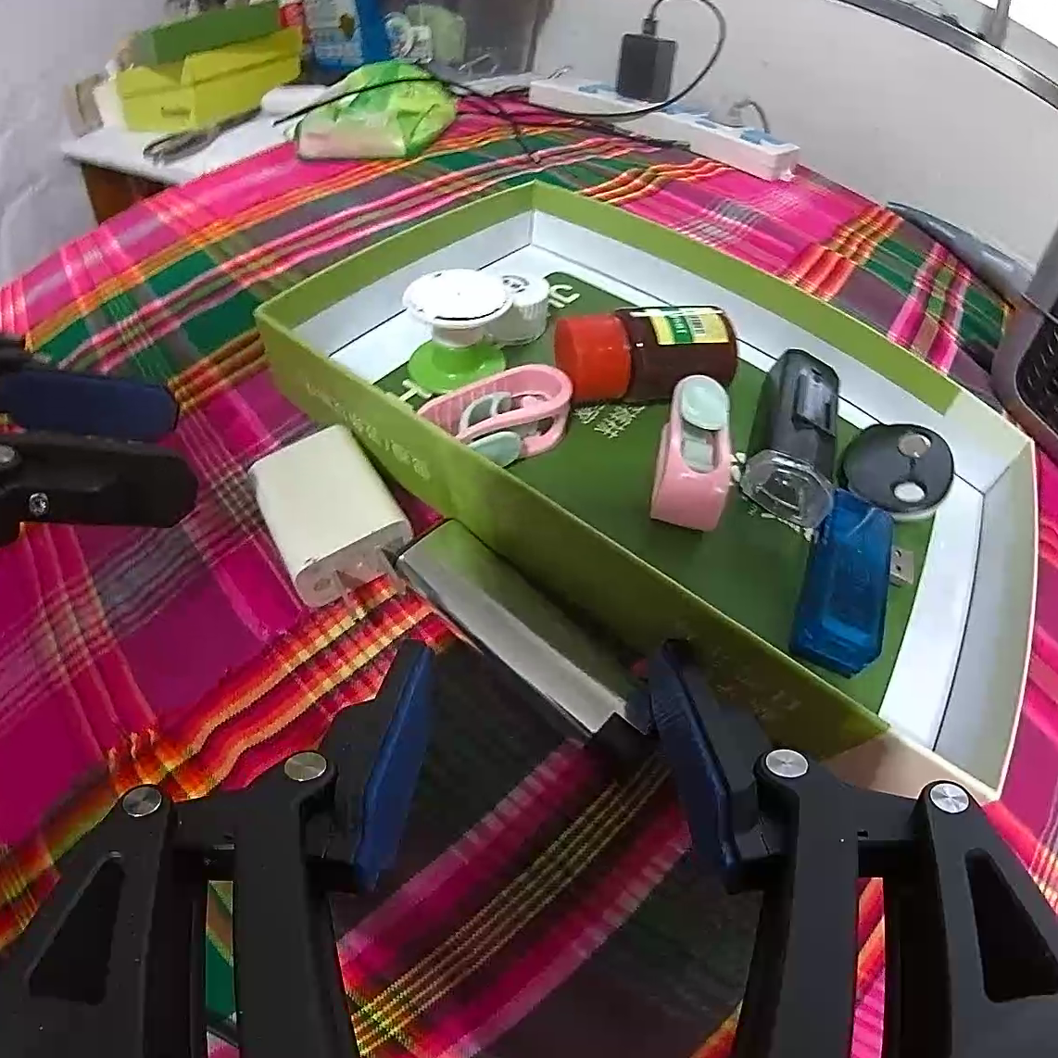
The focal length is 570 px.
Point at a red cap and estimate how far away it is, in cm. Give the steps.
Pixel: (591, 348)
Endpoints: (589, 315), (596, 400)
Size in pixels = √((596 - 589)² + (400 - 315)²) = 85 px
True size ≈ 2.6 cm
Distance from the camera = focal length × true size / size in pixels = 570 × 2.6 / 85 = 17.4 cm
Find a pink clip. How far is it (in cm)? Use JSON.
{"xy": [540, 390], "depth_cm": 17.3}
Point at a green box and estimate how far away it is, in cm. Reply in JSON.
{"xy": [812, 711], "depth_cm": 10.3}
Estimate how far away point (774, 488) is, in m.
0.157
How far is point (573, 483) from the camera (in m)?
0.167
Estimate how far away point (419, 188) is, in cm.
30.0
